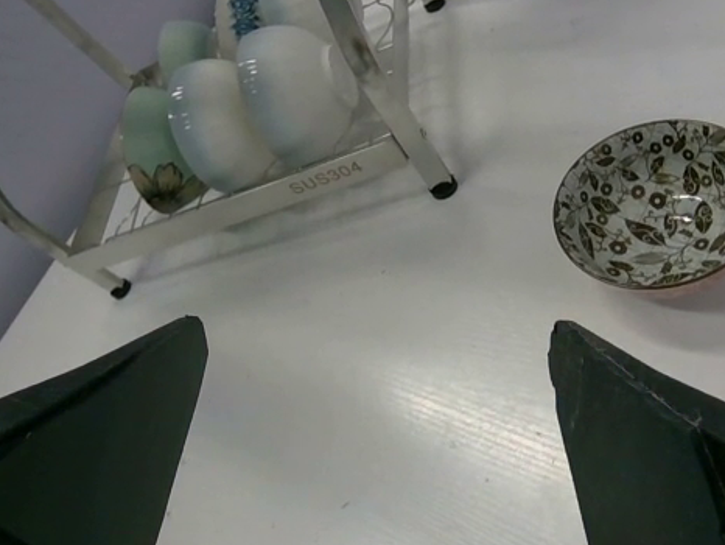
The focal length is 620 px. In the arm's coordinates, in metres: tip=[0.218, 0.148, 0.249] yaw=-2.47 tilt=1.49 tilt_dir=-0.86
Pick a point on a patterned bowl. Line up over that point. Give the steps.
Patterned bowl: at (665, 204)
Where the gripper would land: (609, 524)
Error right in the image ≈ 0.072 m
Error up in the image ≈ 0.183 m
Image right, in the arm's axes = (cos(yaw), sin(yaw)) = (cos(-2.47), sin(-2.47)) = (-0.783, -0.622)
Image up, in the arm's axes = (-sin(yaw), cos(yaw)) = (0.622, -0.783)
Move = error right × image right + error up × image up = 0.072 × (-0.783, -0.622) + 0.183 × (0.622, -0.783) = (0.057, -0.188) m
Target = tip + move = (0.218, 0.148) + (0.057, -0.188) = (0.275, -0.040) m
Distance to move = √(0.057² + (-0.188)²) = 0.196 m
Already lined up (within 0.02 m)? 0.196 ≥ 0.02, so no
